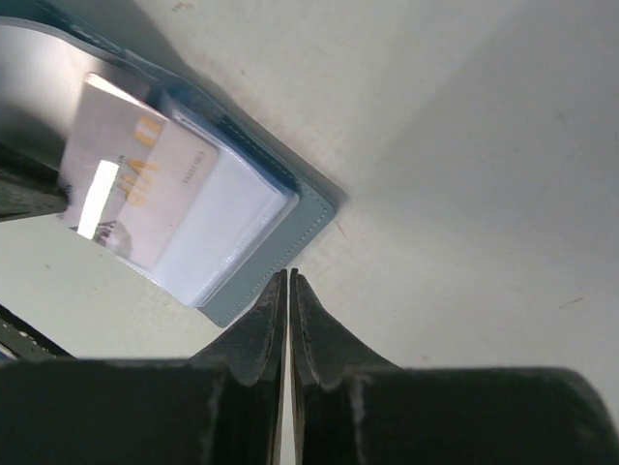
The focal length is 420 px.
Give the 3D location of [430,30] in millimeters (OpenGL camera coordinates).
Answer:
(36, 60, -125)

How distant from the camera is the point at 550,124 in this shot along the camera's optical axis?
12.9 cm

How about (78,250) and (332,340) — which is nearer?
(332,340)

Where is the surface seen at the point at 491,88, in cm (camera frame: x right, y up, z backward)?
(5.5, 4.4, -12.8)

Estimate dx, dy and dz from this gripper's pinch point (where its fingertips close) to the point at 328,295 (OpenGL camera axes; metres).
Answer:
(0.017, -0.013, -0.047)

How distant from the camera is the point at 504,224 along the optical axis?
15.1 centimetres

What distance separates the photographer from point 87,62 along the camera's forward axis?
0.515 ft

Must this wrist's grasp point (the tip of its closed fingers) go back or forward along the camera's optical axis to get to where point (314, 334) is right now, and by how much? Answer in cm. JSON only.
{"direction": "back", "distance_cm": 6.1}

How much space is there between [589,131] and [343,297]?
11.3 cm

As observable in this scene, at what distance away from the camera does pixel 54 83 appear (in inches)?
6.59

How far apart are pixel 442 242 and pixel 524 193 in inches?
1.33

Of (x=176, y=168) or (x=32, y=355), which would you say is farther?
(x=32, y=355)

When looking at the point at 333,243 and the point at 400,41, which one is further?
the point at 333,243

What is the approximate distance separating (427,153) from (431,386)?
0.123 meters

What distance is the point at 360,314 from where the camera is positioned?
19.6 cm

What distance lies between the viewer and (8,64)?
168 mm

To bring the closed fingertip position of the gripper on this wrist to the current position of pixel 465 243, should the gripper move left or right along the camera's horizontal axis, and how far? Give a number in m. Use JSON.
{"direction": "right", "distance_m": 0.067}

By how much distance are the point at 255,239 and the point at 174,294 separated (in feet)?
0.212

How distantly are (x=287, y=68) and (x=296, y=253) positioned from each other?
0.077m

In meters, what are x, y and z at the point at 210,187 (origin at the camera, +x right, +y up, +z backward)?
(-0.040, 0.018, -0.166)

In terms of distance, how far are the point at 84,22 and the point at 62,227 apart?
0.122m

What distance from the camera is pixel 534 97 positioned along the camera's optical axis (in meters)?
0.126

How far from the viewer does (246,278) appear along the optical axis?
19.6 cm

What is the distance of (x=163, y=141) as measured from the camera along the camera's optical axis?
0.517 ft

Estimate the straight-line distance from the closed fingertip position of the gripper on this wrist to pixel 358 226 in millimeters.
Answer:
40

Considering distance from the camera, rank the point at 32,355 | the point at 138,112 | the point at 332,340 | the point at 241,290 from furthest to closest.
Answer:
the point at 32,355 → the point at 241,290 → the point at 138,112 → the point at 332,340

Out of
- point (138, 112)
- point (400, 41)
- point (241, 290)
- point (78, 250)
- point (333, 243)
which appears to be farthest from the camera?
point (78, 250)
